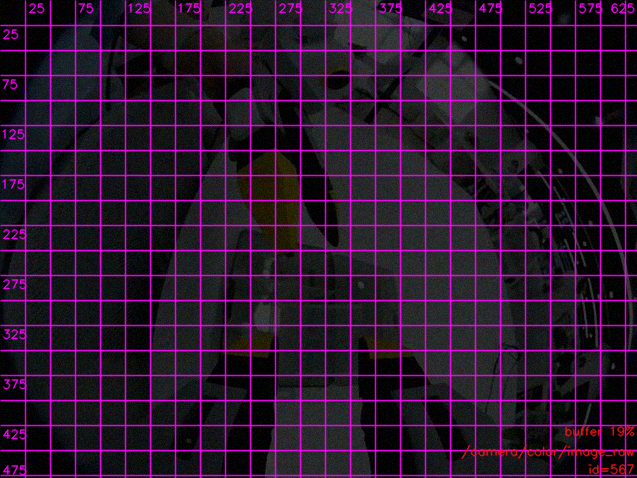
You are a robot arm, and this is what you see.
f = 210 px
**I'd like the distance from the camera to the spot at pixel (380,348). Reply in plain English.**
Relative to the camera, the spot at pixel (380,348) sits at a depth of 90 millimetres.

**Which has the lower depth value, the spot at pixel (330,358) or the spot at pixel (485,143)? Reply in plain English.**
When the spot at pixel (330,358) and the spot at pixel (485,143) are compared by distance to the camera, the closer is the spot at pixel (330,358).

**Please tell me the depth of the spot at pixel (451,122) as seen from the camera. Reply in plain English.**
The estimated depth of the spot at pixel (451,122) from the camera is 3655 millimetres.

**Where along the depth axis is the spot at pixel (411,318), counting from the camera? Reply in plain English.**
From where the picture was taken, the spot at pixel (411,318) is about 336 millimetres away.

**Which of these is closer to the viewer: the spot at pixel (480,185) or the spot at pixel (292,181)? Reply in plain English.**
Of the spot at pixel (480,185) and the spot at pixel (292,181), the lower depth value goes to the spot at pixel (292,181).

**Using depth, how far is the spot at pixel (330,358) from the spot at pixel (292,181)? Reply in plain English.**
A string stretched from the spot at pixel (330,358) to the spot at pixel (292,181) would measure 193 millimetres.

